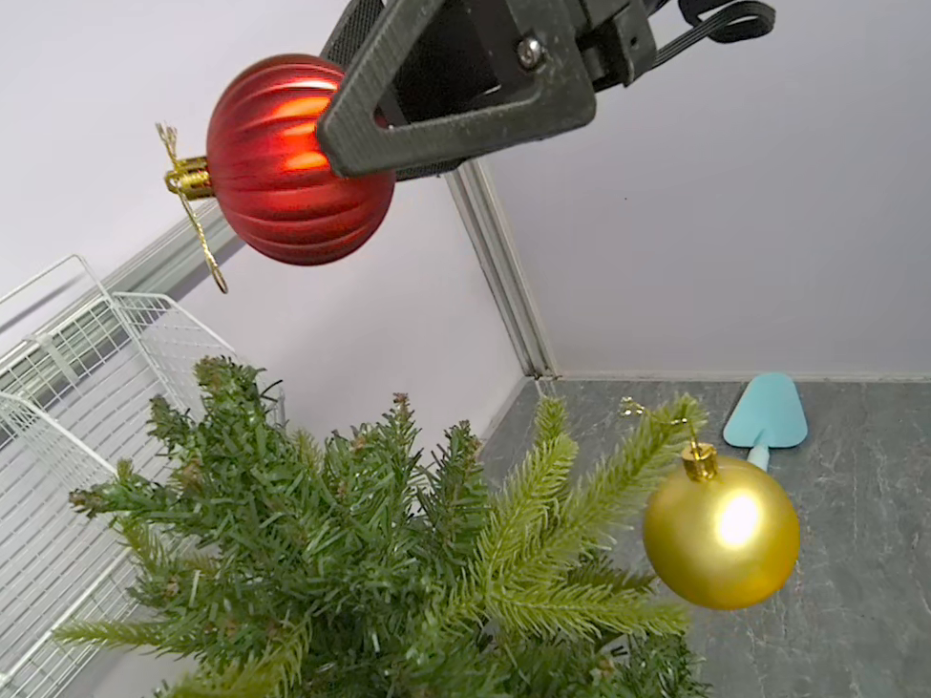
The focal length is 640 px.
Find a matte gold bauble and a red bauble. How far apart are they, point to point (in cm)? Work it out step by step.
Matte gold bauble: pixel (720, 528), depth ≈ 24.5 cm
Red bauble: pixel (306, 213), depth ≈ 17.9 cm
Offset in the image plane ≈ 17.1 cm
Depth offset = 24.5 - 17.9 = 6.6 cm
Straight-line distance = √(offset in the image plane² + depth offset²) = √(17.1² + 6.6²) = 18.3 cm
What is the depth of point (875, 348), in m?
0.629
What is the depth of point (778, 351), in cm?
68.8
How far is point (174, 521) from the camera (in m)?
0.222
